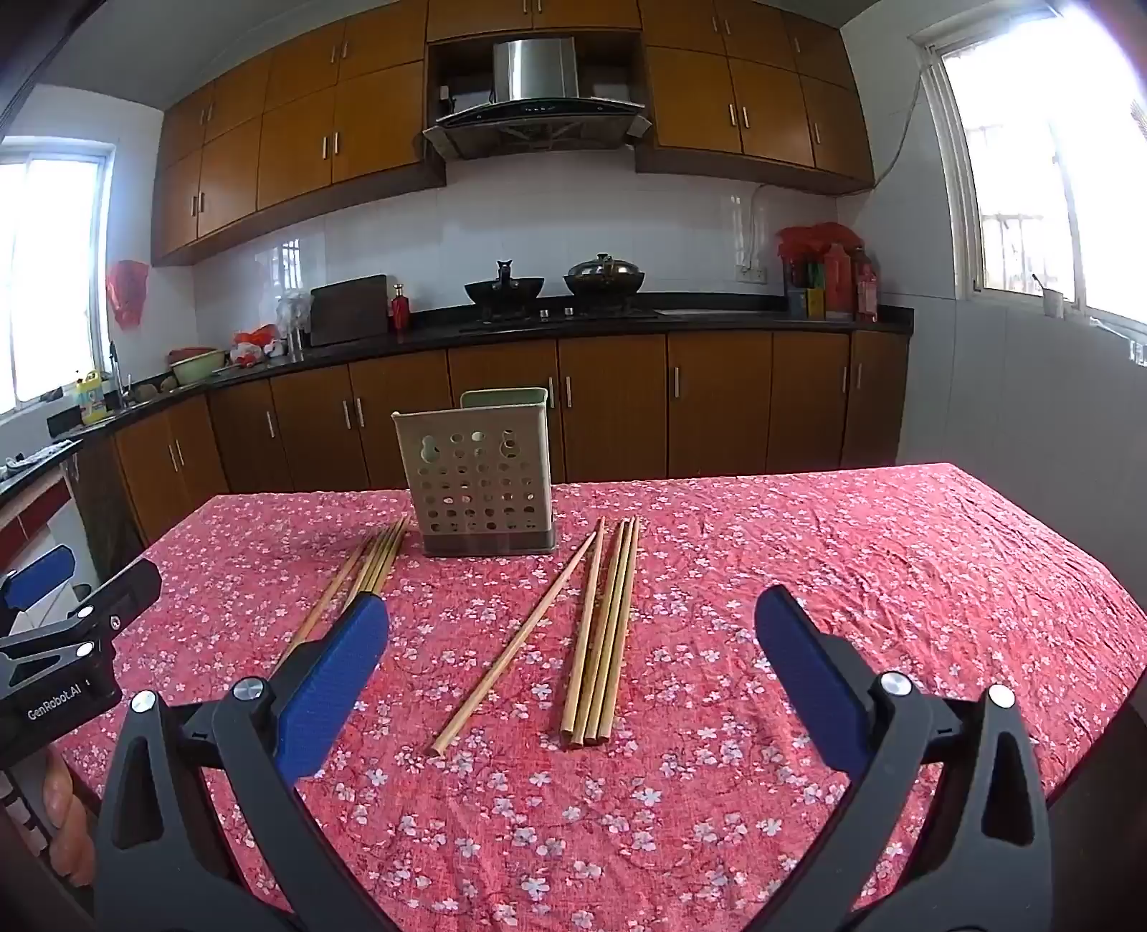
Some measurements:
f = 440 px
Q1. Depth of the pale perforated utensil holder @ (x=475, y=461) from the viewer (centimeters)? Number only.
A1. 36.7

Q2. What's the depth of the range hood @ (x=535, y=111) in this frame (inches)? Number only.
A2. 48.4

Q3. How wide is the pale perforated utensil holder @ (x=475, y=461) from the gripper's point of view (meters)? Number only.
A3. 0.127

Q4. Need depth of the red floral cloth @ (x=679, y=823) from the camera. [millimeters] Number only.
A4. 158

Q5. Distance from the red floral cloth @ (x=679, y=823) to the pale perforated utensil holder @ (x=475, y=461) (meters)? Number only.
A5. 0.305

